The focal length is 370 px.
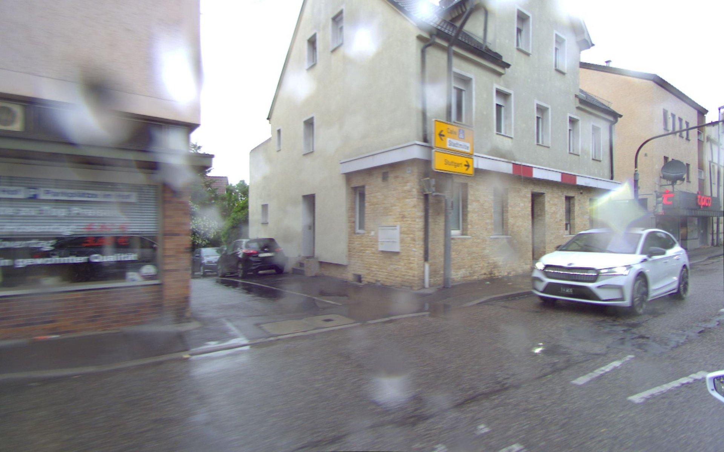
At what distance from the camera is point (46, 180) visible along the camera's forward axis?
17.3 ft

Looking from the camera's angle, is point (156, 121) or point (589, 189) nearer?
point (156, 121)

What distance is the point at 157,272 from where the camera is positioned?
6.04m

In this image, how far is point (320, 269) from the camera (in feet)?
43.2

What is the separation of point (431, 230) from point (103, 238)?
7.12 metres

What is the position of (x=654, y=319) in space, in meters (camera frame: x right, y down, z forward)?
(4.84, 1.46, 6.21)

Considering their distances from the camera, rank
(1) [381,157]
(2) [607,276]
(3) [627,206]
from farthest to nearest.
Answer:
(3) [627,206] → (1) [381,157] → (2) [607,276]

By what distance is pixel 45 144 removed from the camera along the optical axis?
499 centimetres

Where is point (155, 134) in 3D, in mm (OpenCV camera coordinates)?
(-3907, -1703, 6950)

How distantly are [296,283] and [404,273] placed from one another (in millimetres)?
5866

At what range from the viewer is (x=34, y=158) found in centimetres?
514

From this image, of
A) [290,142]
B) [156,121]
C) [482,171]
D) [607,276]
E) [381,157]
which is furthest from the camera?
[290,142]

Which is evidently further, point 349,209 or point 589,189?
point 589,189

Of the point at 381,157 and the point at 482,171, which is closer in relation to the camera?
the point at 381,157

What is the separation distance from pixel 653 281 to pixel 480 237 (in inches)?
173

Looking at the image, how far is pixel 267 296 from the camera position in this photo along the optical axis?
14353 millimetres

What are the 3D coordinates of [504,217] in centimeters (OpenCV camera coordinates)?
(453, -35, 1203)

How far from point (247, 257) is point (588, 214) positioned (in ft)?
47.2

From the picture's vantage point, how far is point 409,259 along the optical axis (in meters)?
9.60

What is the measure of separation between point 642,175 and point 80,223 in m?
25.4

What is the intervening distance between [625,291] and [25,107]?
1002 cm

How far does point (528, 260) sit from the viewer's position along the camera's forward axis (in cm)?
1274

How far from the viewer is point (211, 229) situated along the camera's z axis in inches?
1380
